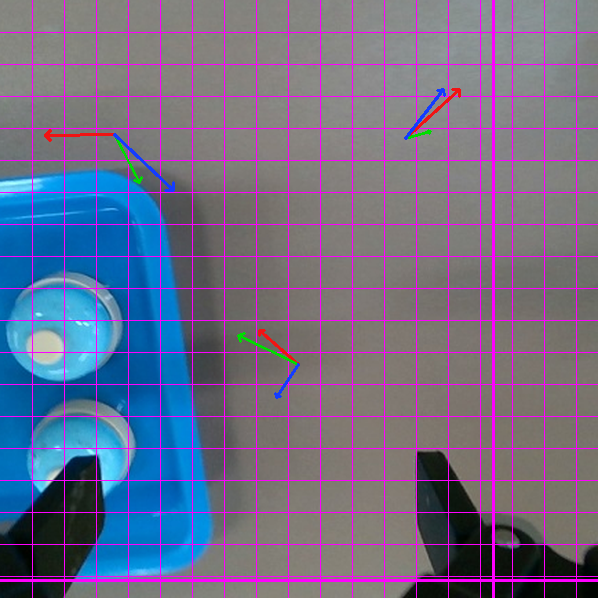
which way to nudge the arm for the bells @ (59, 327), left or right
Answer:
Left
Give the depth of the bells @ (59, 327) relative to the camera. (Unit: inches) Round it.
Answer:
12 in
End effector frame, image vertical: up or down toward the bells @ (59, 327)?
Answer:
Up
